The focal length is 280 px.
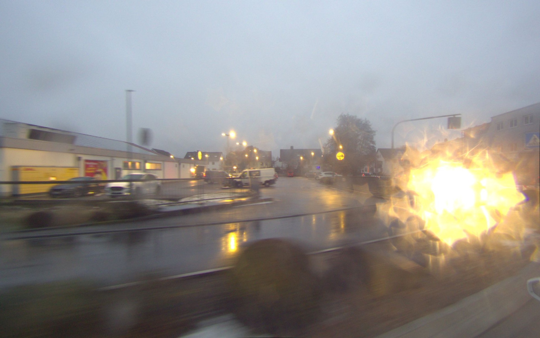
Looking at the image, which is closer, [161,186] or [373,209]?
[161,186]

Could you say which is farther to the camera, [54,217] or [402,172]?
[402,172]

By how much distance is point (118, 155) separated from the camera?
104 feet

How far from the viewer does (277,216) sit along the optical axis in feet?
32.0

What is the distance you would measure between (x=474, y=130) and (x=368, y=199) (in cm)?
5111

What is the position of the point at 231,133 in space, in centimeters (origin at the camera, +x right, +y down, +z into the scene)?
(-493, -445, 3378)

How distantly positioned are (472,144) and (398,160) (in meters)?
38.4

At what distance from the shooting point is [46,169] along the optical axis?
21.5 m

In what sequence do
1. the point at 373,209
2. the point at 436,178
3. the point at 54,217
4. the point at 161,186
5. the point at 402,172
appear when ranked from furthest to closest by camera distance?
the point at 436,178 → the point at 402,172 → the point at 373,209 → the point at 161,186 → the point at 54,217

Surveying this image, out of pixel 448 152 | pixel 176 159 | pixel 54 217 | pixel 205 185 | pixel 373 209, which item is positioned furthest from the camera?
pixel 448 152

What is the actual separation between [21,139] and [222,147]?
20198mm

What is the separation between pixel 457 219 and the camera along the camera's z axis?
7.44 m

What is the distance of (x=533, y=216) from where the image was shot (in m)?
7.15

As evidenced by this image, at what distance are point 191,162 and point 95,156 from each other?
95.0 feet

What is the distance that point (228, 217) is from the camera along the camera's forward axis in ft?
29.8

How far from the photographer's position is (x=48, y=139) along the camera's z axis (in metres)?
24.0

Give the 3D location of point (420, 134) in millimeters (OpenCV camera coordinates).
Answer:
(12020, -2834, 22401)

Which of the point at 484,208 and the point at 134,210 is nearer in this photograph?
the point at 484,208

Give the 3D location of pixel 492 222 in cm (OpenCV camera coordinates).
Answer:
(487, 109, 613)

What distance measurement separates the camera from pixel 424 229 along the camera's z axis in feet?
21.2

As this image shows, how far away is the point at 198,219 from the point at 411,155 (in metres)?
19.9

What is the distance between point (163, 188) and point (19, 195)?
16637 millimetres

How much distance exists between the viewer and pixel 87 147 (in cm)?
2673
